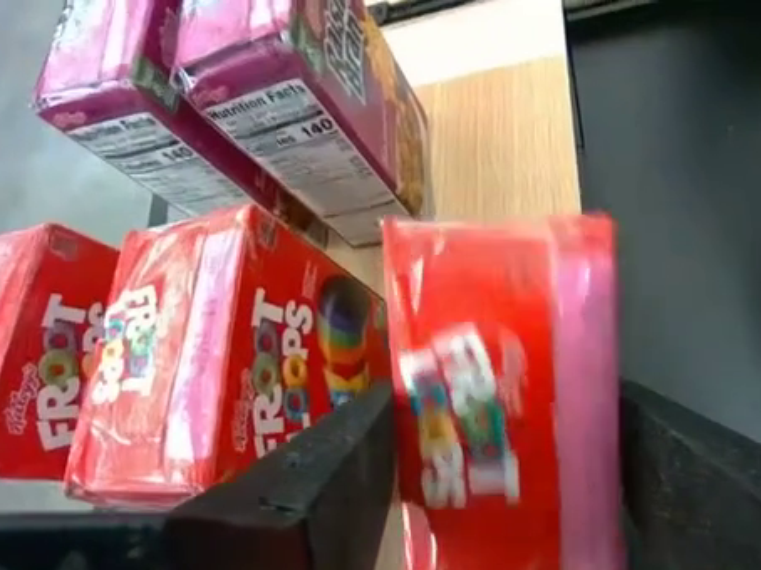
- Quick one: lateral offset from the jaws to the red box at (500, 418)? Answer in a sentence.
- With respect to the gripper tips, the lateral displacement of the red box at (500, 418) is 0.2 centimeters to the left.
